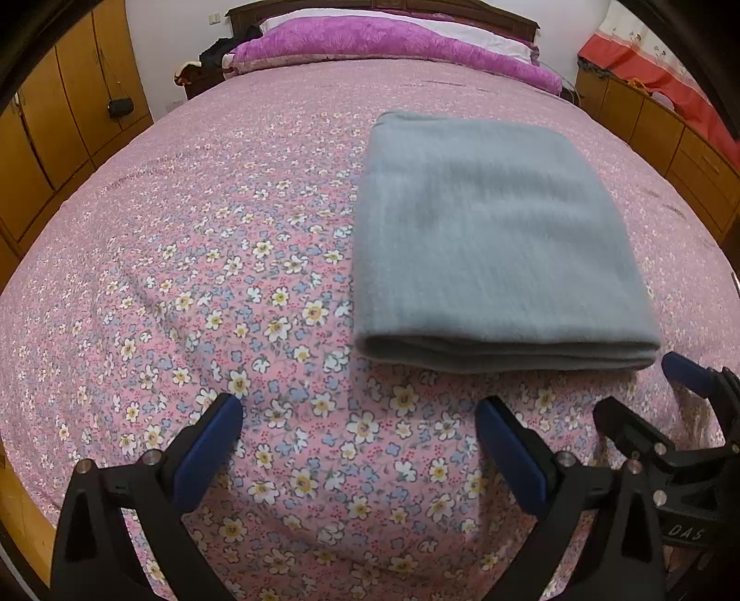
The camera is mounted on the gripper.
Please tell me the depth of pixel [475, 414] as seen from the camera.
[A] 10.2 cm
[B] 4.9 cm
[C] 14.7 cm
[D] 7.1 cm
A
Please tell me the depth of pixel [342, 397] as seen from the camera.
[A] 10.8 cm
[B] 5.4 cm
[C] 22.0 cm
[D] 2.6 cm
A
dist pixel [424, 228] to pixel [286, 452]?
[A] 21.3 cm
[B] 10.5 cm
[C] 5.2 cm
[D] 2.6 cm
B
Work out how far pixel [211, 430] is from the camera's viewpoint.
[A] 5.7 cm
[B] 4.0 cm
[C] 8.1 cm
C
Tell me how far it is between pixel [314, 524] and pixel [475, 414].
[A] 15.9 cm
[B] 7.5 cm
B
quick q: pixel [286, 452] farther from cam than pixel [317, 174]?
[A] Yes
[B] No
B
Compute the norm of the vector from pixel [211, 430] to pixel [342, 397].
[A] 3.2 cm
[B] 5.1 cm
B
